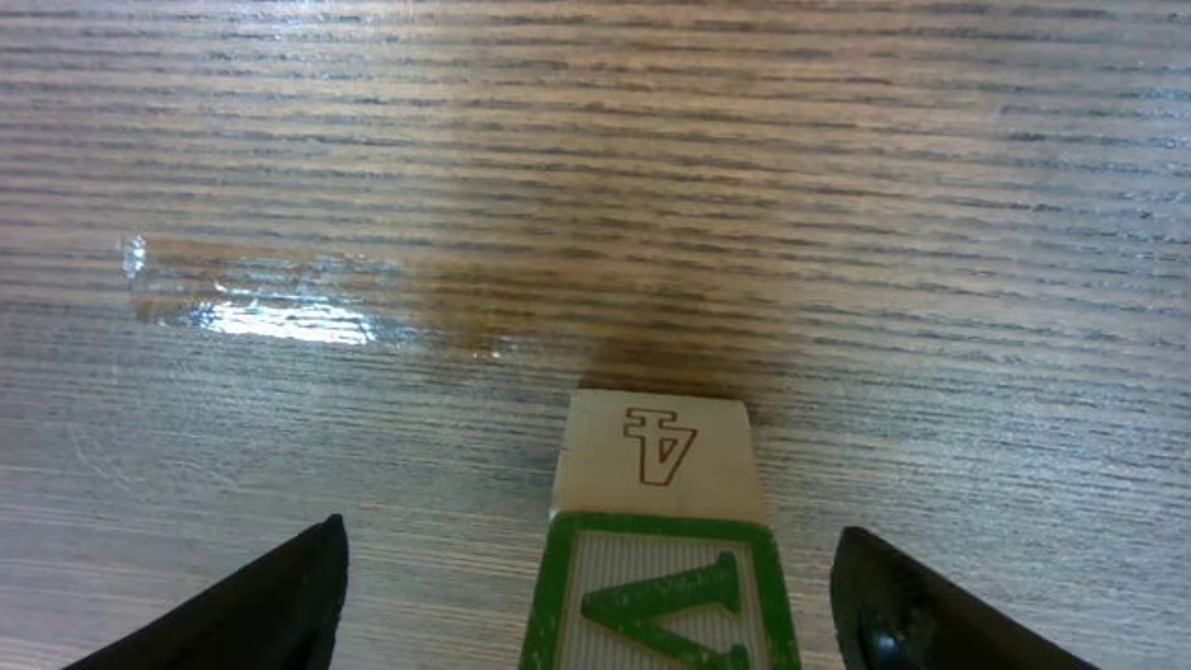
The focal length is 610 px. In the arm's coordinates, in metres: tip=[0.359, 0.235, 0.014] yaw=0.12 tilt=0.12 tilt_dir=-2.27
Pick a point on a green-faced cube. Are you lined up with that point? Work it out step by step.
Green-faced cube: pixel (661, 605)
Spot straight below the gripper: (601, 450)
Offset right in the picture ≈ 0.010 m
Offset up in the picture ≈ 0.015 m, ignoring height (the point only appears below the landing spot because of the viewpoint)
Picture right, in the arm's axes = (cos(yaw), sin(yaw)) = (cos(0.12), sin(0.12)) = (0.993, 0.120)
Picture up, in the arm's axes = (-sin(yaw), cos(yaw)) = (-0.120, 0.993)
Move = offset right × picture right + offset up × picture up = 0.010 × (0.993, 0.120) + 0.015 × (-0.120, 0.993) = (0.008, 0.016) m
Target = tip + move = (0.359, 0.235) + (0.008, 0.016) = (0.367, 0.251) m
Distance to move = √(0.008² + 0.016²) = 0.018 m
Lined up (within 0.02 m)? 0.018 < 0.02, so yes
